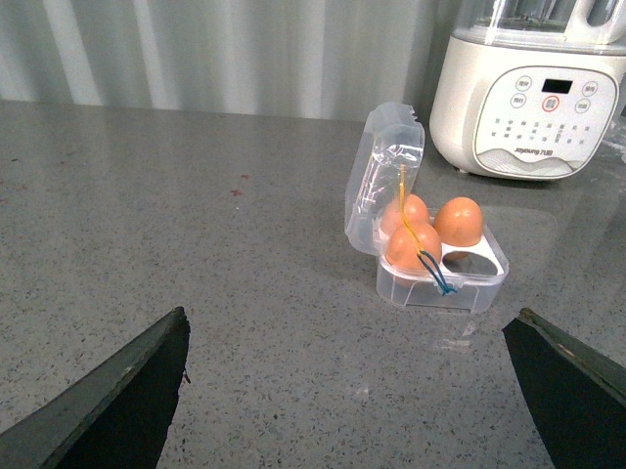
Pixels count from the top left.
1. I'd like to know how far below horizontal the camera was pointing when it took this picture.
about 31°
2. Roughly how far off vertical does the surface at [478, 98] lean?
about 6°
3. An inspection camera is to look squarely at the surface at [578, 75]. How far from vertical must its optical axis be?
about 86°
